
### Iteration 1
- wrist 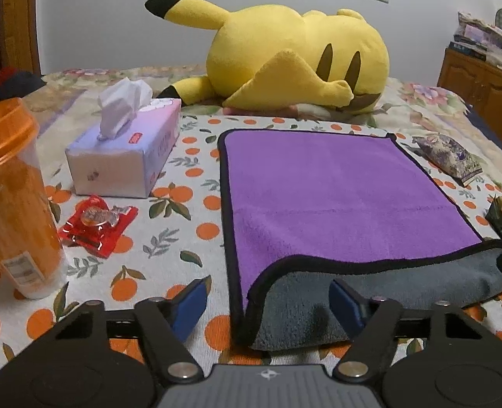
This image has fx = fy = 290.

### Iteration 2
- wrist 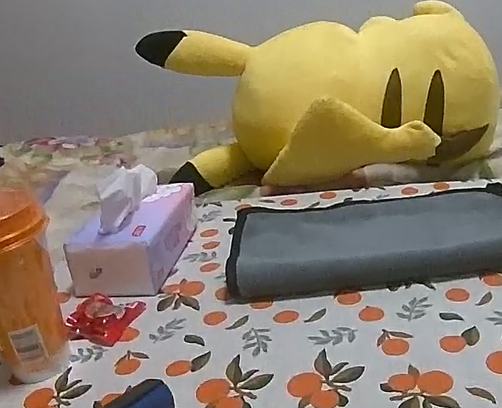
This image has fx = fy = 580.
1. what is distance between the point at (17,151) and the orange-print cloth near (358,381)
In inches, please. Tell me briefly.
Best guess: 36.4 inches.
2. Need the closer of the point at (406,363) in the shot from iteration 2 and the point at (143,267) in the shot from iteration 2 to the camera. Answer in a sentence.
The point at (406,363) in the shot from iteration 2 sits closer.
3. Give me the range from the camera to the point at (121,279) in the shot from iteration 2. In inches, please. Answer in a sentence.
Its depth is about 21.2 inches.
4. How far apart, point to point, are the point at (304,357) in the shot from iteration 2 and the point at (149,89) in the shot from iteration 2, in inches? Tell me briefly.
~64.3 inches
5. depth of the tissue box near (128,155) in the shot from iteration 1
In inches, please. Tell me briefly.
Around 9.9 inches.
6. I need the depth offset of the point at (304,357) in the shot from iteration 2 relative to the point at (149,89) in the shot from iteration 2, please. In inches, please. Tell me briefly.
Around -59.3 inches, I think.
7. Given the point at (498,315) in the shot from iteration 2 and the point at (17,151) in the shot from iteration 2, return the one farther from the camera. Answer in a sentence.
The farther one is the point at (17,151) in the shot from iteration 2.
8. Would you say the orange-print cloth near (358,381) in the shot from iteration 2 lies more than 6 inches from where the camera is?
yes
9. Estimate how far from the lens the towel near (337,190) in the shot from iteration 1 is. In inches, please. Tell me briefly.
Roughly 12.3 inches from the viewpoint.
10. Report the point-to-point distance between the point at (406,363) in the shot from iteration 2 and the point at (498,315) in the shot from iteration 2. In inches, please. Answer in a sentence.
I'd say 3.8 inches.
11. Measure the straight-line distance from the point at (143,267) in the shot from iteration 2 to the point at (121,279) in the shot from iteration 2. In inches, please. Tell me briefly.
Approximately 1.1 inches.
